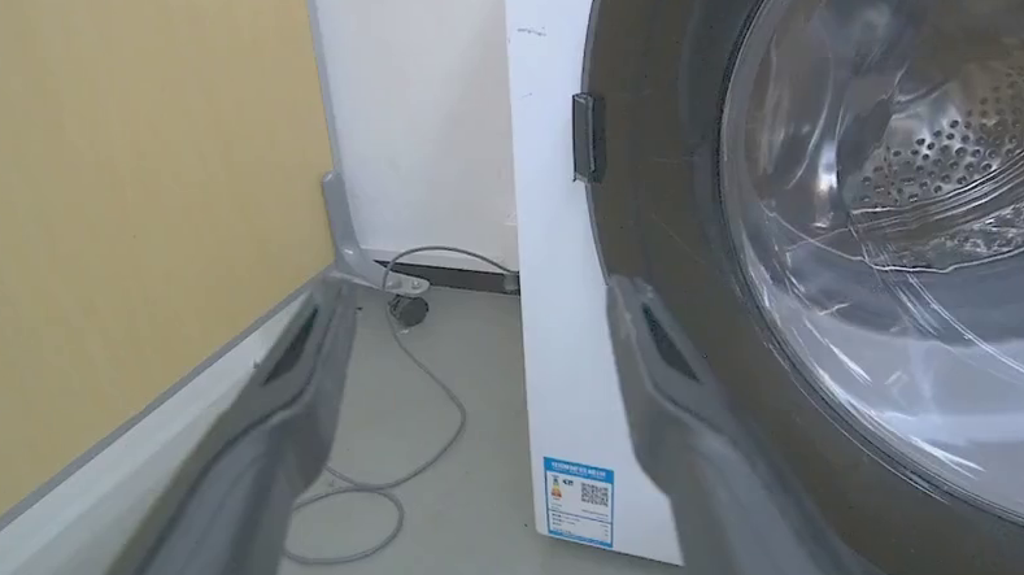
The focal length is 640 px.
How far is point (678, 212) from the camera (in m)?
0.441
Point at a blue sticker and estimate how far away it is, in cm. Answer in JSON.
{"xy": [578, 484], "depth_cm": 62.5}
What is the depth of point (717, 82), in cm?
41.8
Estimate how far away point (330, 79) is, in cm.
114.1
